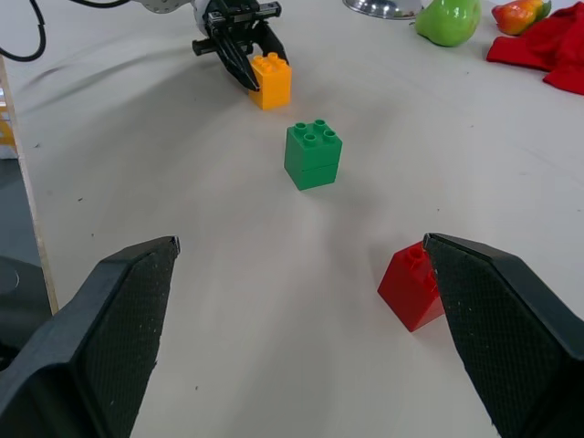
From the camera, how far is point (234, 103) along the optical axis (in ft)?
1.18

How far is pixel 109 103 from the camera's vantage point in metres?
0.35

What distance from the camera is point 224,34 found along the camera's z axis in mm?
356

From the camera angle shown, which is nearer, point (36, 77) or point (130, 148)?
point (130, 148)

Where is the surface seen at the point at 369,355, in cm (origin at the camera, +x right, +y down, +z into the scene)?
(4.3, 7.4, 19.1)

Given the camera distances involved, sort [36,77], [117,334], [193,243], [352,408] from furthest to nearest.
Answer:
[36,77] > [193,243] > [352,408] > [117,334]

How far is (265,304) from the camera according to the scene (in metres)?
0.21

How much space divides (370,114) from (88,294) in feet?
1.12

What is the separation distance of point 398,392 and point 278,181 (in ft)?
0.56

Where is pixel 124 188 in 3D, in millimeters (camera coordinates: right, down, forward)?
(-122, -22, 269)

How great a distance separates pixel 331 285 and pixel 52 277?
0.17m

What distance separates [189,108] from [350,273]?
0.23 meters

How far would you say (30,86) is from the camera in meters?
0.36

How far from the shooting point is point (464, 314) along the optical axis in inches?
3.24

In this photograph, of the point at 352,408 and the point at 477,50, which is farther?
the point at 477,50

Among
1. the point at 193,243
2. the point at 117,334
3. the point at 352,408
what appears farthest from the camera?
the point at 193,243

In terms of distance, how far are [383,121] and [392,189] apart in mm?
100

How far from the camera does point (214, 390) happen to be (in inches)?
6.86

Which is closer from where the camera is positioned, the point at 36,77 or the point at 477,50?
the point at 36,77

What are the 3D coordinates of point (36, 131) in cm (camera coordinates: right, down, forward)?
(-22.0, -7.4, 31.2)

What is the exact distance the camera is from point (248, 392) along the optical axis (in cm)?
17.5

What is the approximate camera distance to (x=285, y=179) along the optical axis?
0.943ft

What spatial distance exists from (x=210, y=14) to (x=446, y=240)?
1.151 ft
